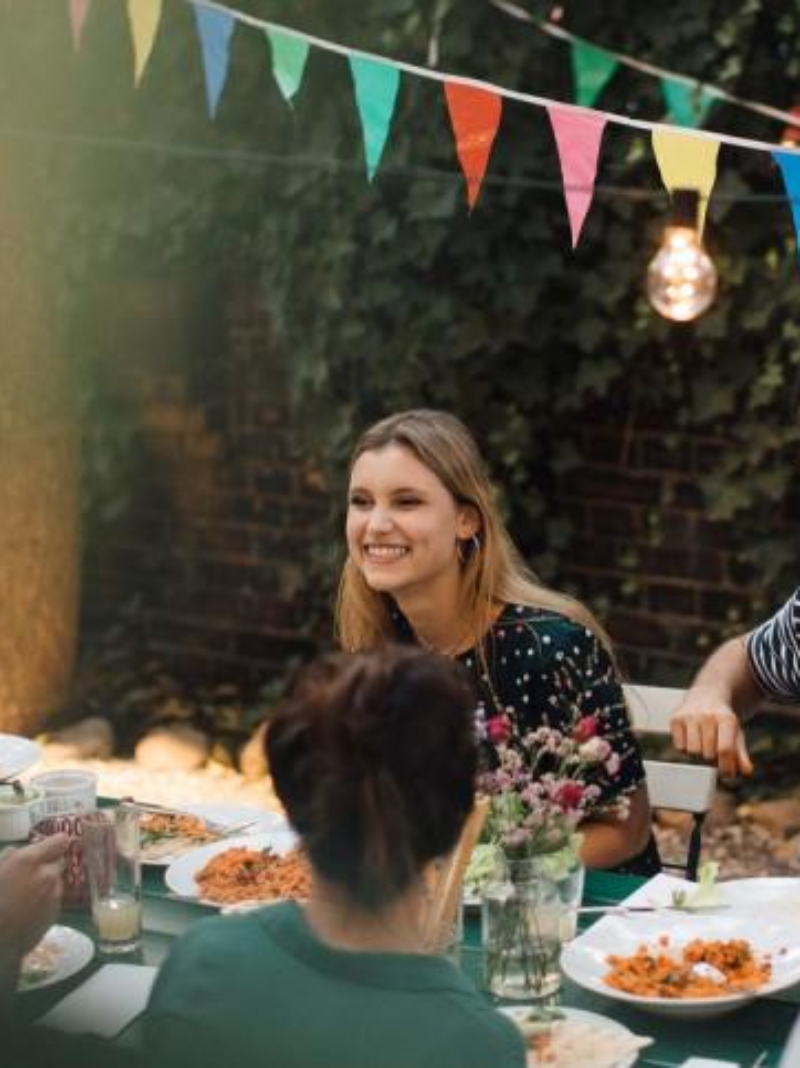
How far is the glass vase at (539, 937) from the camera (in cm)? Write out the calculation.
Endpoints: (537, 854), (520, 1005)
Actual span ≈ 18.7 cm
Apparent span = √((537 − 520)² + (1005 − 854)²) = 152 px
Focal length ≈ 1760 px
Depth = focal length × actual span / apparent span = 1760 × 18.7 / 152 = 216.5 cm
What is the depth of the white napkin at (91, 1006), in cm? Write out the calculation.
Endpoints: (39, 1022), (157, 969)
Actual span ≈ 15.9 cm
Apparent span = √((157 − 39)² + (1022 − 969)²) = 129 px
Depth = focal length × actual span / apparent span = 1760 × 15.9 / 129 = 216.9 cm
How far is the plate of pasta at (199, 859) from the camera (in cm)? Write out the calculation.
Endpoints: (164, 884), (301, 859)
Actual span ≈ 20.4 cm
Apparent span = √((301 − 164)² + (884 − 859)²) = 139 px
Depth = focal length × actual span / apparent span = 1760 × 20.4 / 139 = 258.3 cm
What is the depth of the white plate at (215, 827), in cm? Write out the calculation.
Endpoints: (139, 857), (280, 816)
Actual span ≈ 24.2 cm
Apparent span = √((280 − 139)² + (857 − 816)²) = 147 px
Depth = focal length × actual span / apparent span = 1760 × 24.2 / 147 = 289.7 cm
